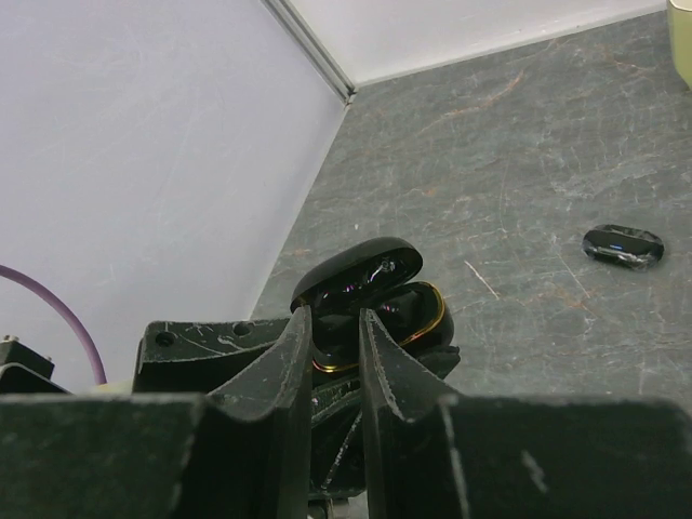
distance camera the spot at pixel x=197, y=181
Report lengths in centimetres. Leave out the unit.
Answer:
70.1
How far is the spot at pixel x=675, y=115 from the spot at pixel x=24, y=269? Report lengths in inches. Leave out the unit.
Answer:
31.2
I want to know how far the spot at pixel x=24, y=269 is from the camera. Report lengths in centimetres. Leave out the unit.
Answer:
54.0
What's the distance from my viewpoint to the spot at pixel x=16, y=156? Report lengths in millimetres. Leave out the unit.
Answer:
525
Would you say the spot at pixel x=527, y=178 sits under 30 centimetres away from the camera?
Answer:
no
